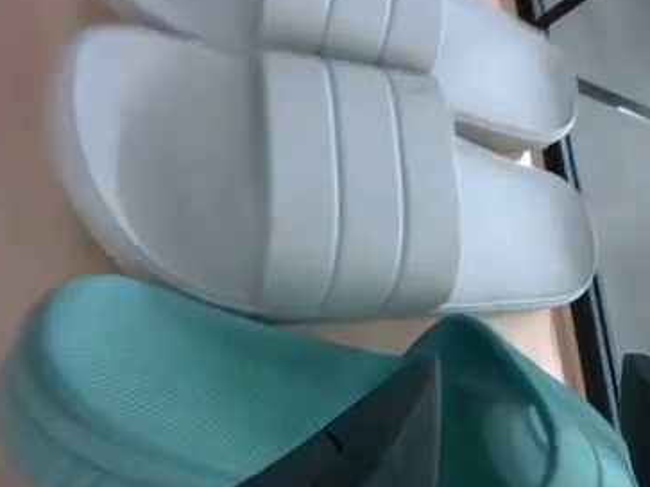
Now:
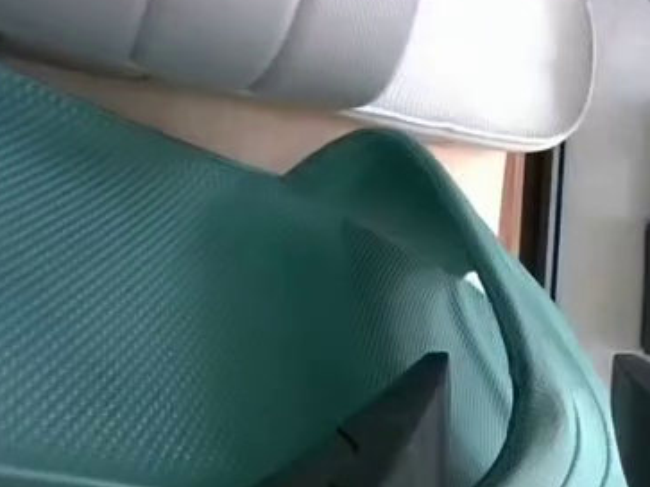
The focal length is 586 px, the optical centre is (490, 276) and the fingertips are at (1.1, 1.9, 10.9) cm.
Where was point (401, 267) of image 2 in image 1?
[486, 406]
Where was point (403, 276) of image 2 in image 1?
[489, 412]
